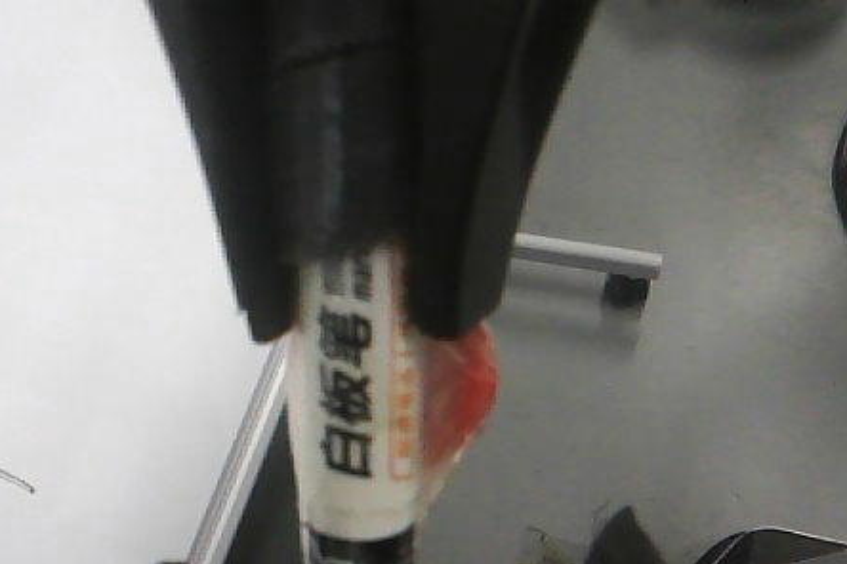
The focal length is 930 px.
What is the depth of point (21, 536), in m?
0.357
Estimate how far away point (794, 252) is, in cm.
123.9
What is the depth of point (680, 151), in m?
1.333
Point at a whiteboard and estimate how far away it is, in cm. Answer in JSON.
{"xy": [4, 265], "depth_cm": 35.2}
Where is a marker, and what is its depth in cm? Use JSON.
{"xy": [357, 347], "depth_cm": 9.8}
